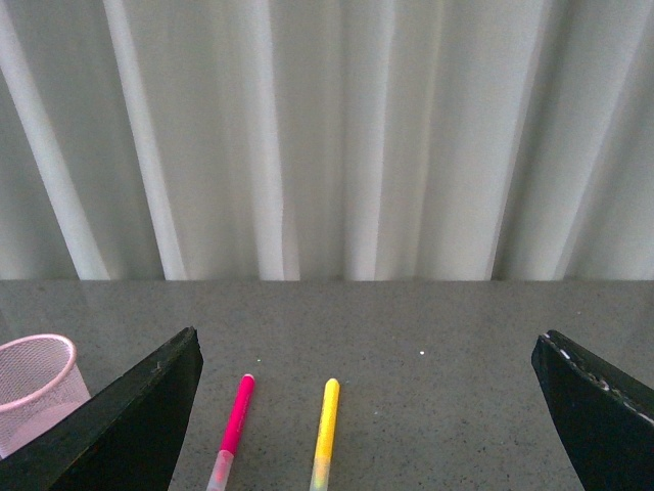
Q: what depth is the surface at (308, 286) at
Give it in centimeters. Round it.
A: 63 cm
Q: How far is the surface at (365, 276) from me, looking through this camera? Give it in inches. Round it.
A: 26 in
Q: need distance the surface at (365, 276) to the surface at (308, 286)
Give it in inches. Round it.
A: 4 in
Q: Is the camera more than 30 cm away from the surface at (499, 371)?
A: yep
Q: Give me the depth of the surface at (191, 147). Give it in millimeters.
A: 558 mm
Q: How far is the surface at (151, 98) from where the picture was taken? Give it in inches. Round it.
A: 20 in
